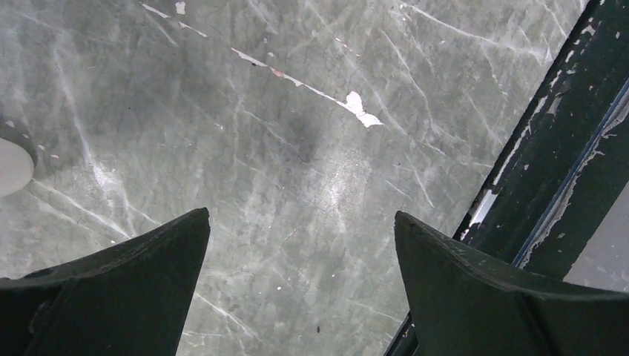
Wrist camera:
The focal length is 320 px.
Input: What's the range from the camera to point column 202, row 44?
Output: 203 millimetres
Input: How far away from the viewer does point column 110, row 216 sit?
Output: 221 millimetres
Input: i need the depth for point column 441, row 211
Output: 261 millimetres
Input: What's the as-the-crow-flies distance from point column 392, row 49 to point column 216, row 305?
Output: 232 millimetres
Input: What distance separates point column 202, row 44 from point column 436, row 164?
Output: 189 millimetres
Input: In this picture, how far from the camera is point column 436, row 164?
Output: 250 millimetres
